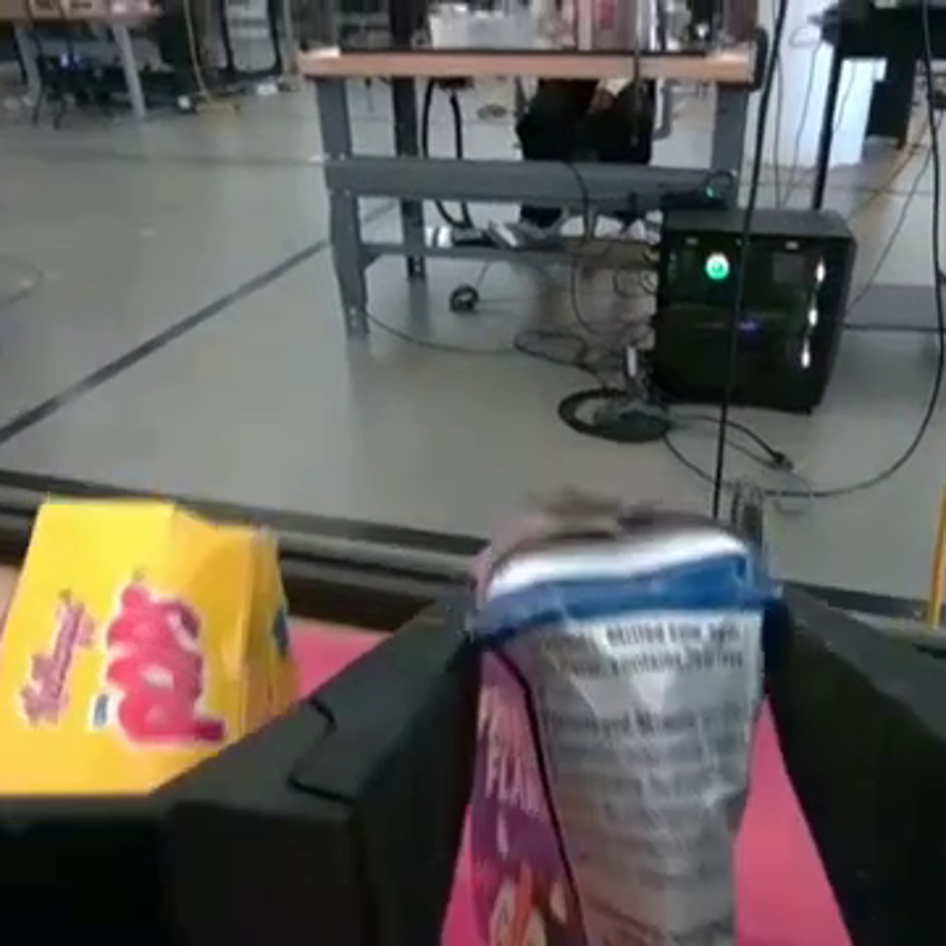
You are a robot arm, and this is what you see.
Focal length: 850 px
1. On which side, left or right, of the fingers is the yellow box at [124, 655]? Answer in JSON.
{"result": "left"}
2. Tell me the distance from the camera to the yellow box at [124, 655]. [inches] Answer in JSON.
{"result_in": 3.6}
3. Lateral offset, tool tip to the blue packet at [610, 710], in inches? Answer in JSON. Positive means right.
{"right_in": -0.1}
